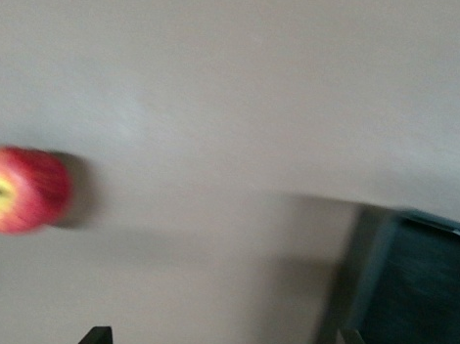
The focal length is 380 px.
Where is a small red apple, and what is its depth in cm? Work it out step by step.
Location: (14, 191)
Edges: (13, 147), (13, 233)
Size in pixels = 233 - 147 = 86 px
Real size ~ 6.5 cm
Depth = focal length * real size / size in pixels = 380 * 6.5 / 86 = 28.7 cm
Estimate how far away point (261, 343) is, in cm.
34.7
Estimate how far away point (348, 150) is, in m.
0.319
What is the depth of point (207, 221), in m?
0.334
